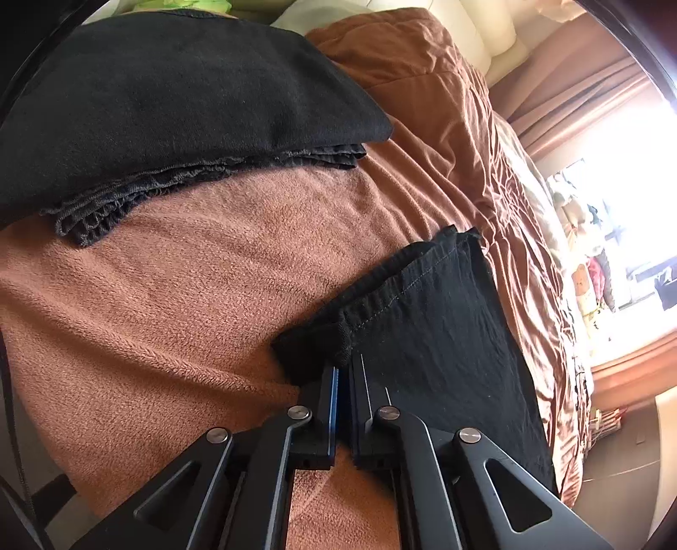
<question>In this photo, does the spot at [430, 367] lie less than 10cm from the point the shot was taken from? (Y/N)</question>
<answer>N.</answer>
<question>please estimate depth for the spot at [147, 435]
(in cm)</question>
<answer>6.6</answer>
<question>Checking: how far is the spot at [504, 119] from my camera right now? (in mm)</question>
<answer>983</answer>
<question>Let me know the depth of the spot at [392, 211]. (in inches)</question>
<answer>8.9</answer>
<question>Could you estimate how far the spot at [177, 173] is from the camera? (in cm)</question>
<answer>9.9</answer>
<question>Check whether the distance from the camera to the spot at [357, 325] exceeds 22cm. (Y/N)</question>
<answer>N.</answer>
